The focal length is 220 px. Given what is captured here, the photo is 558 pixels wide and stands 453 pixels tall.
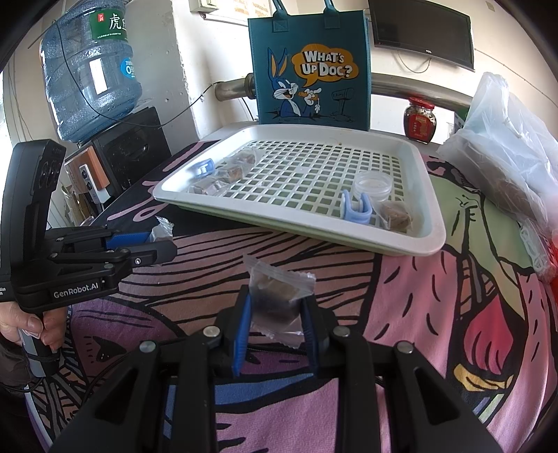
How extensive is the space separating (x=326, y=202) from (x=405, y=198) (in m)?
0.094

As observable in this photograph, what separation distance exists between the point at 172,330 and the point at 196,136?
0.522m

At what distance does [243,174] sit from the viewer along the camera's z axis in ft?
0.866

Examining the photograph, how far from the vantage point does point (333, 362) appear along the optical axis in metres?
0.066

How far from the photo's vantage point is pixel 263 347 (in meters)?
0.125

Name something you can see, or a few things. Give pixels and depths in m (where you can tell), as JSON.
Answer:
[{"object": "teal cartoon tote bag", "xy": [310, 66], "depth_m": 0.341}, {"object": "water bottle", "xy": [90, 66]}, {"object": "red-lidded jar", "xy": [420, 120], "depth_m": 0.337}, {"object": "tray", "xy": [433, 240], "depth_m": 0.127}]

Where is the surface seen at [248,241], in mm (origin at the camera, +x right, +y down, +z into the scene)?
(-26, 6, 199)

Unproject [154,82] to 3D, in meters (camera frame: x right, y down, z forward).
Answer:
(-0.339, -0.426, 0.408)

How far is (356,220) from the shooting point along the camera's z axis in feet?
0.542

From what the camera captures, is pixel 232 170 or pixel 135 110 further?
pixel 135 110

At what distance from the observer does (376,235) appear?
0.453 feet

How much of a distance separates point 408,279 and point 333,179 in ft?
0.474

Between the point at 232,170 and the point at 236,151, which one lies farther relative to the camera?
the point at 236,151

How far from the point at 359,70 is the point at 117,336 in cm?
53.4

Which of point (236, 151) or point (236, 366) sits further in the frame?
point (236, 151)

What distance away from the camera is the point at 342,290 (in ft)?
0.491

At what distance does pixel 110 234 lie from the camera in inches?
6.06

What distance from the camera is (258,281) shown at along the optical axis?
0.110 m
